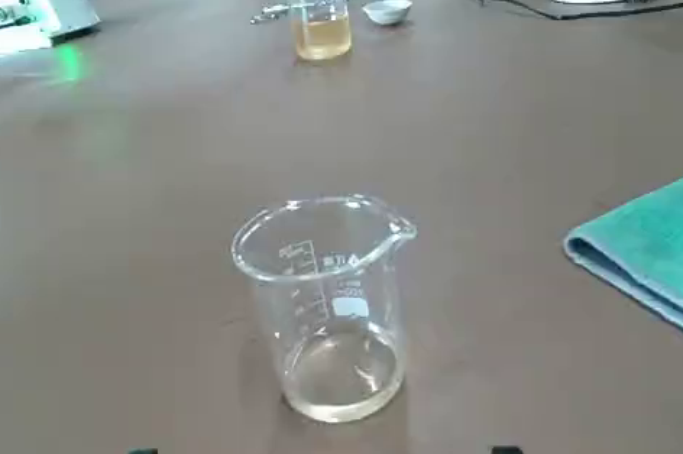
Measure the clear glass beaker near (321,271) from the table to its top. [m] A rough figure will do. approx. 0.07 m
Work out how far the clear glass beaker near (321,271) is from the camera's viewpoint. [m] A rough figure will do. approx. 0.24 m
